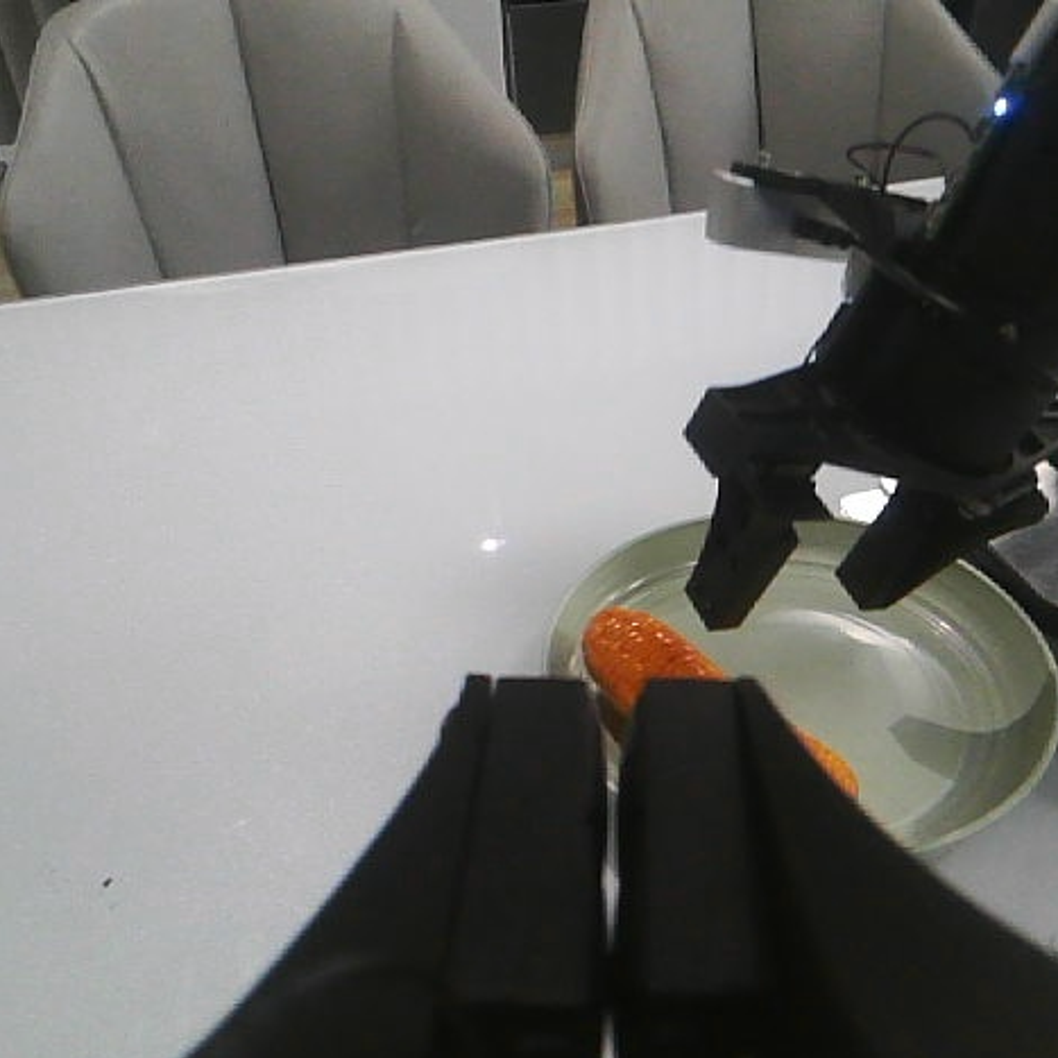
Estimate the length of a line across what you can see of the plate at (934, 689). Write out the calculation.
Actual size ≈ 19.6 cm
Edge pixels: (620, 550), (1049, 761)
Apparent size = √((1049 - 620)² + (761 - 550)²) = 478 px
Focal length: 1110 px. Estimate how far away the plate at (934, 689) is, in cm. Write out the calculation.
Distance from the camera = focal length × actual size / apparent size = 1110 × 19.6 / 478 = 45.5 cm
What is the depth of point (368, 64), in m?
1.11
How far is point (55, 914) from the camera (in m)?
0.38
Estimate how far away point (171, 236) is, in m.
1.09
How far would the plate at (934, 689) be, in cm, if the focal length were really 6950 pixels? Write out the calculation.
Distance from the camera = focal length × actual size / apparent size = 6950 × 19.6 / 478 = 285.0 cm
